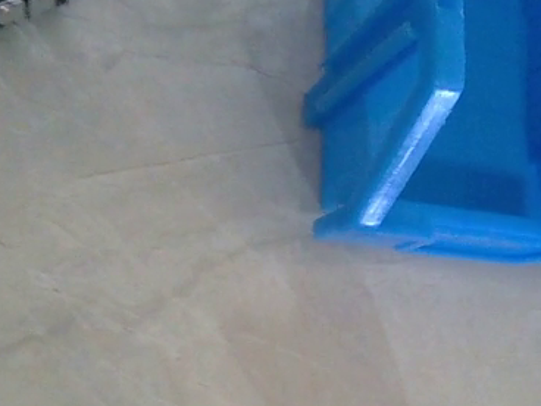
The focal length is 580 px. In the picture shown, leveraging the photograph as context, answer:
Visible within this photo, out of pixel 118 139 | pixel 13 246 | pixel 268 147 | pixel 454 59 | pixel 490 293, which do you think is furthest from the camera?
pixel 490 293

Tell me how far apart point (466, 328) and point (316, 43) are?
164 millimetres

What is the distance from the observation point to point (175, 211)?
0.25m

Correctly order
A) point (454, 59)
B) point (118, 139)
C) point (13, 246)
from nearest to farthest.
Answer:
point (454, 59) < point (13, 246) < point (118, 139)

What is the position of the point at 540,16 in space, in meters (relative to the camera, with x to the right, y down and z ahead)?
(0.155, -0.106, 0.331)

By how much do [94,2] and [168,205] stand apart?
0.09 meters

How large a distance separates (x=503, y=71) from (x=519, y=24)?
3.5 centimetres

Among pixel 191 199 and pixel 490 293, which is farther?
pixel 490 293

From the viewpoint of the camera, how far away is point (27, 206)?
0.23 m

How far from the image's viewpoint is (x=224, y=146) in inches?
10.47

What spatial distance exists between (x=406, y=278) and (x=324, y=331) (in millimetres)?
53

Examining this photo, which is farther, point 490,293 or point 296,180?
point 490,293

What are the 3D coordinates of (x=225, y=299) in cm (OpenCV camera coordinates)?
(-1.9, 4.2, 25.2)

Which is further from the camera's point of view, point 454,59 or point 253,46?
point 253,46

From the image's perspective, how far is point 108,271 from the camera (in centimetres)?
23.8

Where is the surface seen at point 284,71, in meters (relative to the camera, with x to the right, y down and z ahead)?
(0.007, -0.063, 0.284)

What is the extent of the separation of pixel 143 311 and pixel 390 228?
0.349ft

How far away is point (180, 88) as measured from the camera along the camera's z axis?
0.26 meters

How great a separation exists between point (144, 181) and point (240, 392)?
0.10 m

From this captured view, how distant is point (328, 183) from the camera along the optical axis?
268mm

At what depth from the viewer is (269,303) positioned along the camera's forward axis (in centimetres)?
25.8

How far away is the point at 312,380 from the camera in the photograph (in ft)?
0.84

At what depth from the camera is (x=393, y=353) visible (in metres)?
0.27
